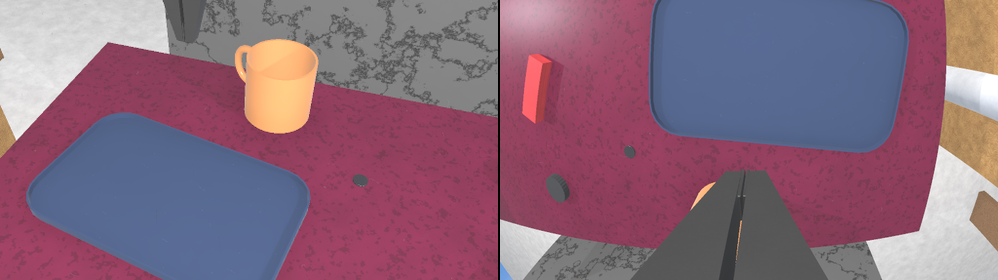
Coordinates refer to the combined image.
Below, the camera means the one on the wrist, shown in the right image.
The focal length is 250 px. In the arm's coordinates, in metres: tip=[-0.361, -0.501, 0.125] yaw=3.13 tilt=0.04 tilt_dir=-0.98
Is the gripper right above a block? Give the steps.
Block: pixel (536, 87)
Spot straight below the gripper: (764, 97)
Offset right in the image ≈ -0.337 m
Offset up in the image ≈ 0.046 m
Image right, in the arm's axes = (cos(yaw), sin(yaw)) = (cos(3.13), sin(3.13)) = (-1.000, 0.012)
Image up, in the arm's axes = (-sin(yaw), cos(yaw)) = (-0.012, -1.000)
Move = offset right × image right + offset up × image up = -0.337 × (-1.000, 0.012) + 0.046 × (-0.012, -1.000) = (0.336, -0.050) m
New position = tip + move = (-0.361, -0.501) + (0.336, -0.050) = (-0.025, -0.551) m
Distance to move = √(0.336² + (-0.050)²) = 0.340 m
Lined up (within 0.02 m)? 0.340 ≥ 0.02, so no
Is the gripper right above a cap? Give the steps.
Cap: pixel (557, 188)
Spot straight below the gripper: (764, 97)
Offset right in the image ≈ -0.359 m
Offset up in the image ≈ -0.123 m
Image right, in the arm's axes = (cos(yaw), sin(yaw)) = (cos(3.13), sin(3.13)) = (-1.000, 0.012)
Image up, in the arm's axes = (-sin(yaw), cos(yaw)) = (-0.012, -1.000)
Move = offset right × image right + offset up × image up = -0.359 × (-1.000, 0.012) + (-0.123) × (-0.012, -1.000) = (0.360, 0.119) m
New position = tip + move = (-0.361, -0.501) + (0.360, 0.119) = (-0.001, -0.382) m
Distance to move = √(0.360² + 0.119²) = 0.379 m
Lined up (within 0.02 m)? 0.379 ≥ 0.02, so no
